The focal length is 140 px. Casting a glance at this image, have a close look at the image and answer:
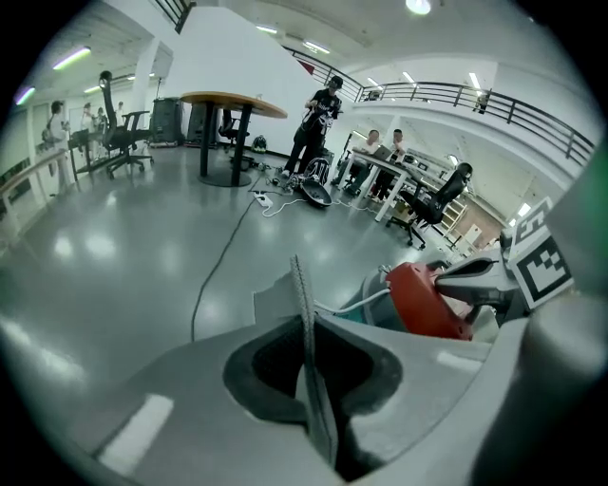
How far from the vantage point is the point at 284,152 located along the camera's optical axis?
3487mm

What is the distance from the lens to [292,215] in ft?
3.61

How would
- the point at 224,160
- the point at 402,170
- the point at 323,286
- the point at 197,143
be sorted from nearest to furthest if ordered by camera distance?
the point at 323,286
the point at 402,170
the point at 224,160
the point at 197,143

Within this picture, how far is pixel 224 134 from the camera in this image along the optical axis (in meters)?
2.25

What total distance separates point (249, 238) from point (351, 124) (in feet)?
24.15

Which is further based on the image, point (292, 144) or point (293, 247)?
point (292, 144)

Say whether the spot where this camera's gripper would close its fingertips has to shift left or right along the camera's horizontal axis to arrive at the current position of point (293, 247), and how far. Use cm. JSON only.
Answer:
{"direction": "left", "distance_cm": 8.2}

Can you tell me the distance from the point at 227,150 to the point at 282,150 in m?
1.53

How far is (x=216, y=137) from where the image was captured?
2.23m

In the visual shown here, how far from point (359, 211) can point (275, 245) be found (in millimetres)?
1425

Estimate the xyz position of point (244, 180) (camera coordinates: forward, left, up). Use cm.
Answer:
(135.8, 63.8, 66.2)

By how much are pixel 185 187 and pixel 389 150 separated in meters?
2.57

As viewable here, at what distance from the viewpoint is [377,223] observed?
5.606 ft

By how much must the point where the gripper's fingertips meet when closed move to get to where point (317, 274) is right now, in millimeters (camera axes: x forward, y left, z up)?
(611, -53, -105)

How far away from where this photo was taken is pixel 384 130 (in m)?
4.21

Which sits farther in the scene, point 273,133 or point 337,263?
point 273,133

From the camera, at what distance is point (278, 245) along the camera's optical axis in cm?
79.5

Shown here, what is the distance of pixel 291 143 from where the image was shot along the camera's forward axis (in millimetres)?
3362

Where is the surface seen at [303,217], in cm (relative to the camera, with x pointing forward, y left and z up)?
(114.1, 1.8, 21.2)

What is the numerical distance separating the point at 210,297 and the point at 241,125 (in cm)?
126.8

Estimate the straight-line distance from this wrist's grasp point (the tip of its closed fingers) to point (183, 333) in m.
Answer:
0.51

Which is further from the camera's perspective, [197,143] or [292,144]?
[292,144]

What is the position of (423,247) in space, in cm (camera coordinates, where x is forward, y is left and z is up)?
(164.2, -160.7, -4.5)

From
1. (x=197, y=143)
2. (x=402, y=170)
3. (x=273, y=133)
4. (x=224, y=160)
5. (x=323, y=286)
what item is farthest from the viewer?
(x=273, y=133)

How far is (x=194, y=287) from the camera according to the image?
454 mm

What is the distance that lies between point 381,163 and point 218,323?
2251 millimetres

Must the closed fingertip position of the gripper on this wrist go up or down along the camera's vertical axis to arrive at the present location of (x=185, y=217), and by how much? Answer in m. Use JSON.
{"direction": "up", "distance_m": 0.210}
